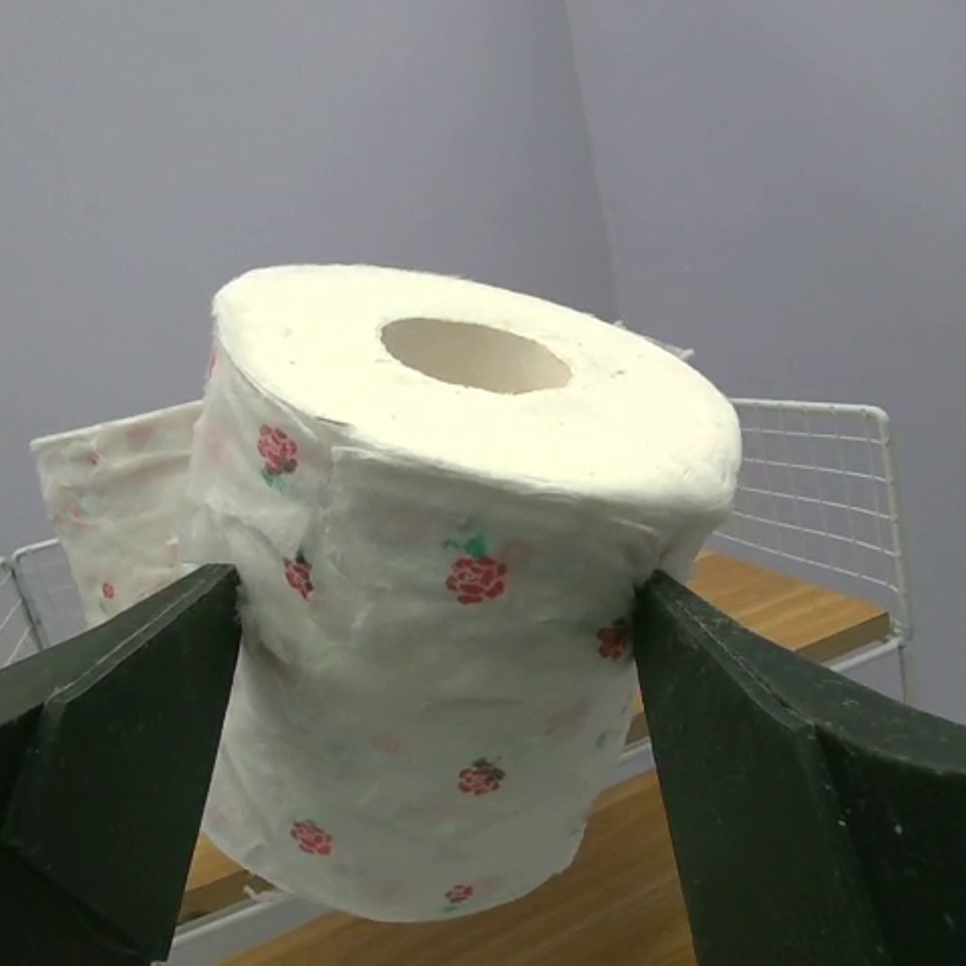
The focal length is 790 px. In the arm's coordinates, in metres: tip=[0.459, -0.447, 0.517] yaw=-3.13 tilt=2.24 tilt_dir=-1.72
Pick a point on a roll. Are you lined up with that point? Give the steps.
Roll: at (447, 471)
Spot straight below the gripper: (438, 591)
Offset right in the image ≈ 0.010 m
Offset up in the image ≈ -0.035 m (as if seen from straight overhead; perspective puts the point's pixel above the landing spot)
Image right, in the arm's axes = (cos(yaw), sin(yaw)) = (cos(-3.13), sin(-3.13)) = (-1.000, -0.012)
Image up, in the arm's axes = (-sin(yaw), cos(yaw)) = (0.012, -1.000)
Move = offset right · image right + offset up · image up = 0.010 · (-1.000, -0.012) + (-0.035) · (0.012, -1.000) = (-0.010, 0.035) m
New position = tip + move = (0.459, -0.447) + (-0.010, 0.035) = (0.449, -0.412) m
Distance to move = √((-0.010)² + 0.035²) = 0.036 m
Lined up (within 0.02 m)? 0.036 ≥ 0.02, so no
